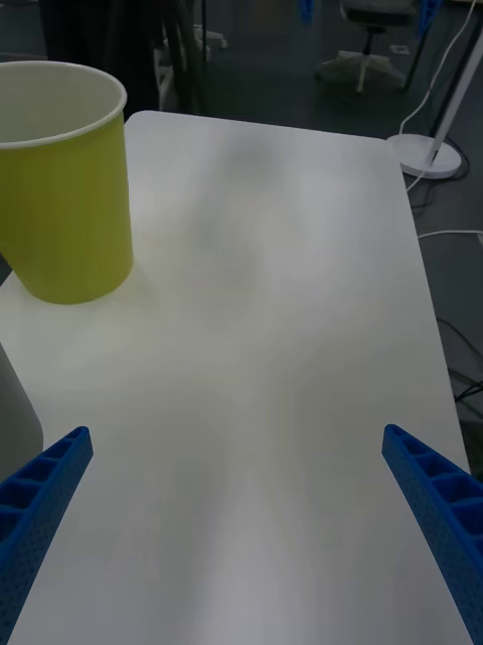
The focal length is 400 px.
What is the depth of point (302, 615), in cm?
32.6
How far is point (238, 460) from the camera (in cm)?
40.7
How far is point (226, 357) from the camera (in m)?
0.488
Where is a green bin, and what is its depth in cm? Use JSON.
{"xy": [65, 191], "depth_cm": 39.6}
